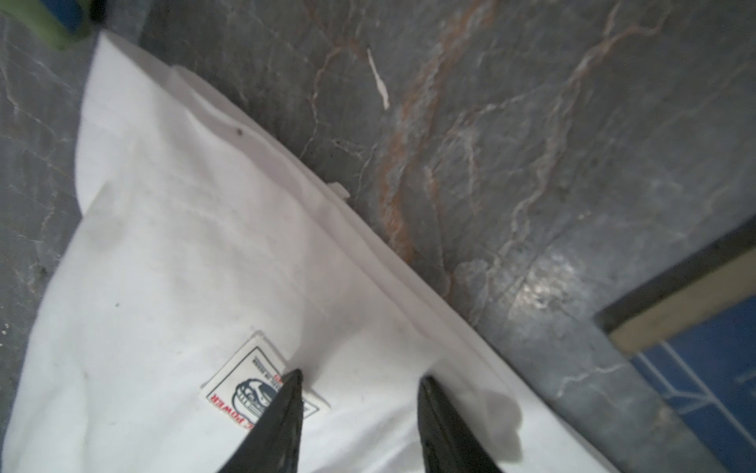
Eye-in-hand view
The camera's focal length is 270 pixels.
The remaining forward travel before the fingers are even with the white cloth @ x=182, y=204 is 17 millimeters.
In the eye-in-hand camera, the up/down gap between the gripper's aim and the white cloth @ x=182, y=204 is 59 millimeters up.
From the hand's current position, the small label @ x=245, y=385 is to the left.
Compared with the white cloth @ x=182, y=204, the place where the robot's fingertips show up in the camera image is lower.
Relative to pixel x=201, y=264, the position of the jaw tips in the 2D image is lower.
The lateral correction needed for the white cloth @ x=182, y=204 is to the left.
